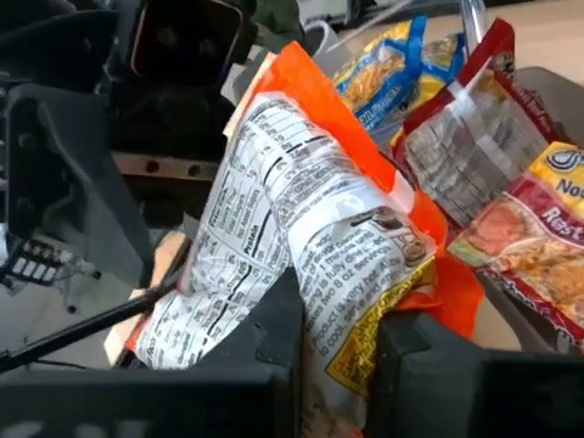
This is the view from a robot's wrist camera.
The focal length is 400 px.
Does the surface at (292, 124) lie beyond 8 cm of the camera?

Yes.

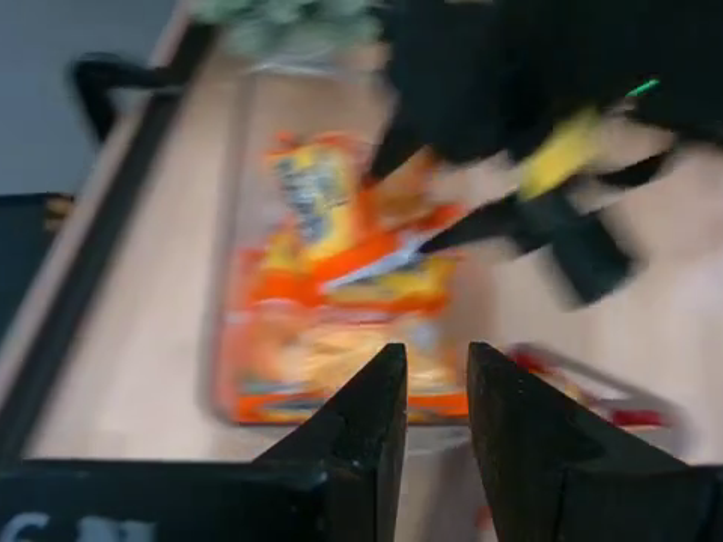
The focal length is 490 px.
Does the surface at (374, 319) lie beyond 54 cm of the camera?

No.

